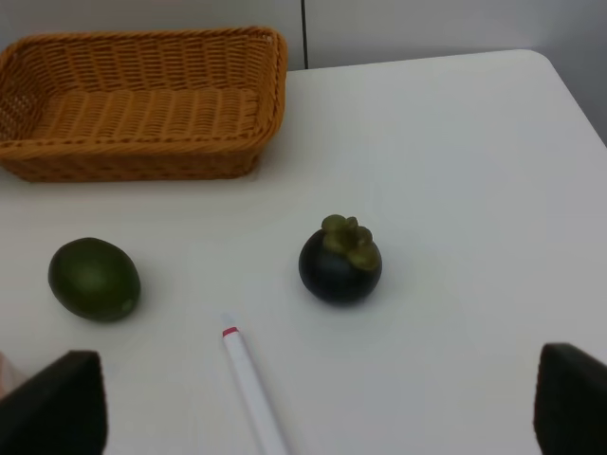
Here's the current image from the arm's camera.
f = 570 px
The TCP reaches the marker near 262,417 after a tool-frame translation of 2.9 cm to the left, 17.7 cm down and 19.6 cm forward.
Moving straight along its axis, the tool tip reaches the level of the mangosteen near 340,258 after 26.6 cm.
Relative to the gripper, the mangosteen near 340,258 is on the right.
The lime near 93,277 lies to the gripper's left.
